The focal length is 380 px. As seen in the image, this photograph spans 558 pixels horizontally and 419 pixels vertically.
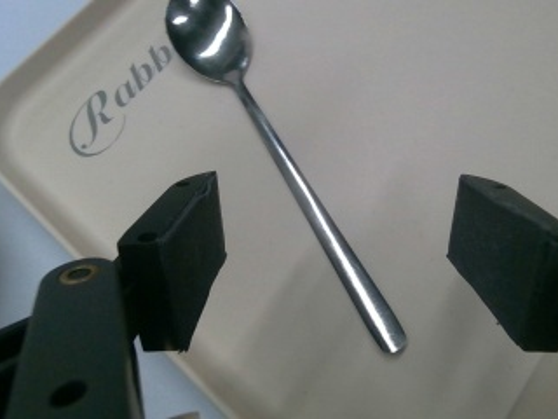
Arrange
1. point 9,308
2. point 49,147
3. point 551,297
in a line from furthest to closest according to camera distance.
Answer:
point 49,147, point 9,308, point 551,297

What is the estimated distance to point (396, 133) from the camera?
6.05 inches

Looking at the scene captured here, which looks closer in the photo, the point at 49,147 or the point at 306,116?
the point at 306,116

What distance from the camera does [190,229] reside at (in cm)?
8.9

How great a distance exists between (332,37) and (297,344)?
0.139m

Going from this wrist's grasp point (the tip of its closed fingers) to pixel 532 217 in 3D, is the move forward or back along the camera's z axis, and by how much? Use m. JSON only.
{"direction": "back", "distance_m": 0.032}

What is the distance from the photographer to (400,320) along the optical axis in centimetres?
12.8

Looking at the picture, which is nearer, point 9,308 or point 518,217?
point 518,217

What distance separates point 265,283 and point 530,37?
6.10 inches

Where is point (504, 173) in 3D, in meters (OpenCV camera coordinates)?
(0.087, -0.014, 0.138)

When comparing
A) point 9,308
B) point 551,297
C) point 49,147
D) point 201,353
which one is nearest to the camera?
point 551,297

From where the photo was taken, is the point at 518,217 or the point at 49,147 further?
the point at 49,147

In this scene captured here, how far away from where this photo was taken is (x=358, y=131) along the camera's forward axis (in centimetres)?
15.8

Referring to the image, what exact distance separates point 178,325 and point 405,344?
0.080m

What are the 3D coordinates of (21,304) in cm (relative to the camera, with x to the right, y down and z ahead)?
(-10.6, 3.9, 16.5)

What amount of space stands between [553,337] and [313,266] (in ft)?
0.267

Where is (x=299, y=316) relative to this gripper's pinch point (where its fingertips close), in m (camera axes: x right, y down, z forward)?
(-0.007, 0.043, 0.029)

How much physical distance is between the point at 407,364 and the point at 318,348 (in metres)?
0.030

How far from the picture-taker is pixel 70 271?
3.05 inches

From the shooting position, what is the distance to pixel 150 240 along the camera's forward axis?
0.079m

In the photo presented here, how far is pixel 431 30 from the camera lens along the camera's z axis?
0.551ft

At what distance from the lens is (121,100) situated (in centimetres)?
19.3

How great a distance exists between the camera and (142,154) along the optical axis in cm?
17.8

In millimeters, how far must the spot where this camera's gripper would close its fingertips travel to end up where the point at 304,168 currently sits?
52

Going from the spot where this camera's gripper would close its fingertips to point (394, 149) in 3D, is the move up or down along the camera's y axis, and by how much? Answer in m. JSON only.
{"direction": "up", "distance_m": 0.020}

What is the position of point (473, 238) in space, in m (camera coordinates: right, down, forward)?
(0.050, 0.007, 0.093)
